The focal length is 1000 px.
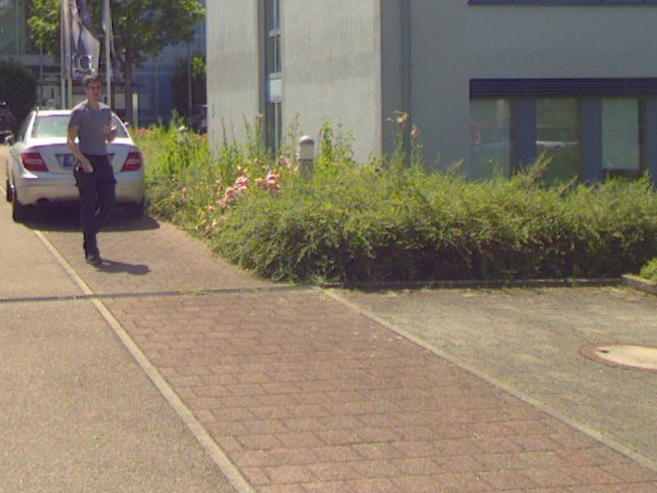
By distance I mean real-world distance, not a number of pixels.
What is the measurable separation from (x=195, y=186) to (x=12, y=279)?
4.39 m

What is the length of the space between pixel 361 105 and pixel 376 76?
2.80 feet

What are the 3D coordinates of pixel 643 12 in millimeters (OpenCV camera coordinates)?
(5361, -3960, 18691)

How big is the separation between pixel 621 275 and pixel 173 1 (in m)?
35.1

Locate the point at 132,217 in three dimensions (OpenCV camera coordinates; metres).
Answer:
(-2.56, -0.34, 13.04)

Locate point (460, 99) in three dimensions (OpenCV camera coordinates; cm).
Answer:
(219, -242, 1775)

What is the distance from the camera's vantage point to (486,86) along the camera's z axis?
58.7ft

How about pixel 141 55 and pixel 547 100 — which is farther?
pixel 141 55

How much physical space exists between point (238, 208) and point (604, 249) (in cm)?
337

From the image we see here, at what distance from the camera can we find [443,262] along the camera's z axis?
923 centimetres

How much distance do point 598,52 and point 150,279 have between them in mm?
12166

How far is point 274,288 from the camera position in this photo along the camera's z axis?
327 inches

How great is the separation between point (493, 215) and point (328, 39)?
10.9m

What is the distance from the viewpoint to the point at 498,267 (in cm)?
964

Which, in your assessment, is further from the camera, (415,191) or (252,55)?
(252,55)

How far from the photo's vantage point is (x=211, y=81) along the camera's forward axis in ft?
96.4

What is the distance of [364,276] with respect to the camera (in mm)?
8937

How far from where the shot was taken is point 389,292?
8.35m

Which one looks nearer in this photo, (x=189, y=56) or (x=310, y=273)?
(x=310, y=273)

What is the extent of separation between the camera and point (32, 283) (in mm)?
8231

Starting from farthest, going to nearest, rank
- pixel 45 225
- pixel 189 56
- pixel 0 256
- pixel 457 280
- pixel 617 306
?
pixel 189 56 → pixel 45 225 → pixel 0 256 → pixel 457 280 → pixel 617 306

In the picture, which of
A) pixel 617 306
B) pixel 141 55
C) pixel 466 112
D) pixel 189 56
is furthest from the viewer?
pixel 189 56

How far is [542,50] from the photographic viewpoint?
1815cm
